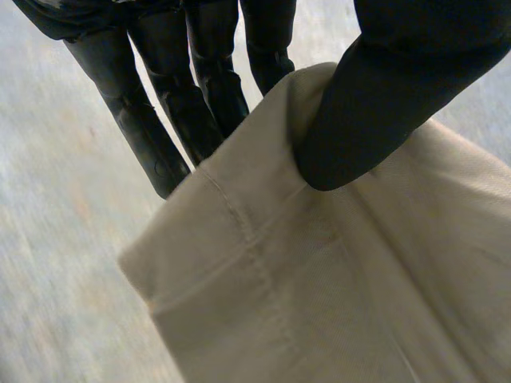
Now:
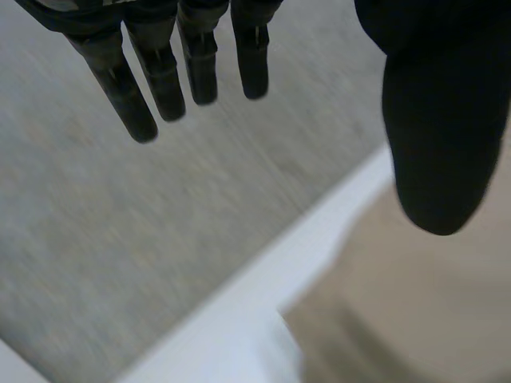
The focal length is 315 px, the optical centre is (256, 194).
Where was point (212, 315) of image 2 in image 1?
out of view
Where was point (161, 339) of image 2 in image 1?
out of view
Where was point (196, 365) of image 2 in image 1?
out of view
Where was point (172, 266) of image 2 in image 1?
out of view
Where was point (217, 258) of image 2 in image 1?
out of view
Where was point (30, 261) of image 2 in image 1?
out of view
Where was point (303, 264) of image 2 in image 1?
out of view
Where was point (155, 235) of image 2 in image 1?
out of view
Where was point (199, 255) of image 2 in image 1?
out of view
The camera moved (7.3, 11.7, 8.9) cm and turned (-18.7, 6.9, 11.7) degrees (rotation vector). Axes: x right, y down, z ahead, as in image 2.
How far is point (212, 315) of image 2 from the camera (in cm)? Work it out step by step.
Same point in image 1: out of view, so can't triangulate
Depth ~ 55.4 cm
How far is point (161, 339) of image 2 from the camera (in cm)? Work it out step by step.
Same point in image 1: out of view, so can't triangulate
Depth ~ 60.7 cm
